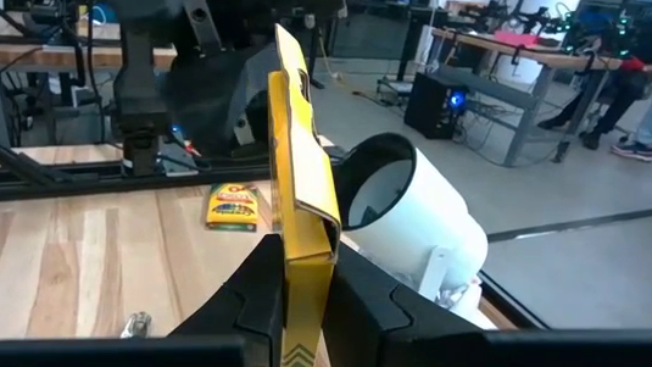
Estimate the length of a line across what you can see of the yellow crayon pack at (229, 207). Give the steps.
Physical size ≈ 7.4 cm
Endpoints: (207, 207), (257, 207)
Size in the image = 257 - 207 = 50 px
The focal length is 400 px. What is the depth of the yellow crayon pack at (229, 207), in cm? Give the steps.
Distance from the camera = focal length * physical size / size in the image = 400 * 7.4 / 50 = 59.2 cm
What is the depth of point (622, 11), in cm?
297.9
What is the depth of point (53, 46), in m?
1.410
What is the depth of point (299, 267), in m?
0.083
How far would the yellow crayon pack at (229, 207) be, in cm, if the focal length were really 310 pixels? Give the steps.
Distance from the camera = focal length * physical size / size in the image = 310 * 7.4 / 50 = 45.9 cm
